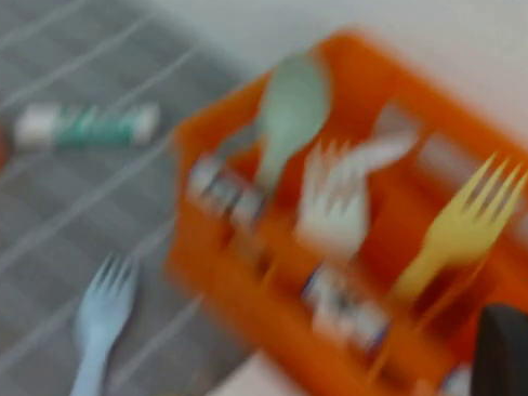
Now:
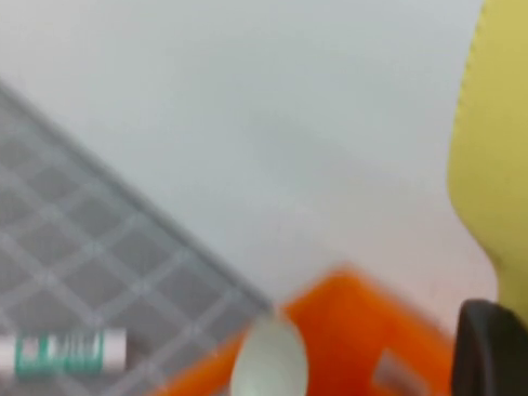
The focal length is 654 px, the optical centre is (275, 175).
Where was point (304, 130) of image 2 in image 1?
out of view
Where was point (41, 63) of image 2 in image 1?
out of view
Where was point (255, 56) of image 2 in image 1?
out of view
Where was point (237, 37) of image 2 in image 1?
out of view
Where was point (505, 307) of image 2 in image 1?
on the gripper
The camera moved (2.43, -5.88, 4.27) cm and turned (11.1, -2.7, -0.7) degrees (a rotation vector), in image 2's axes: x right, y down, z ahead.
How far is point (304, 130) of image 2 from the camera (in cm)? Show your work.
Match in image 1: out of view, so can't triangulate
Depth by eye ≈ 36.8 cm
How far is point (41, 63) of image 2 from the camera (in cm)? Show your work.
Match in image 1: out of view, so can't triangulate
Depth by eye ≈ 52.2 cm
